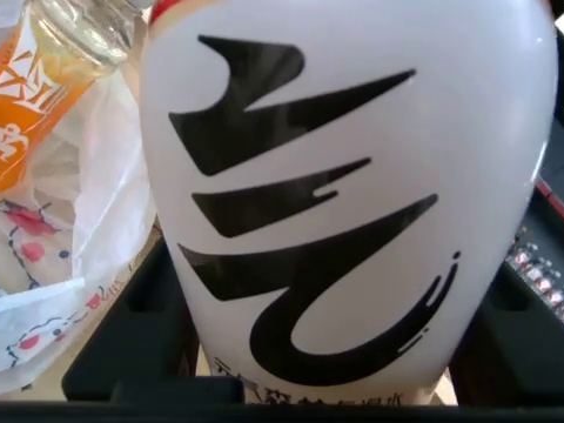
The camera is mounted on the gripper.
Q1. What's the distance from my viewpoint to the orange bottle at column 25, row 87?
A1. roughly 22.5 cm

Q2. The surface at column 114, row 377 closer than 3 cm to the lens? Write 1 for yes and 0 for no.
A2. 0

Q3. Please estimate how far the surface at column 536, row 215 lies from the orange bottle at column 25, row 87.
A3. roughly 267.0 cm

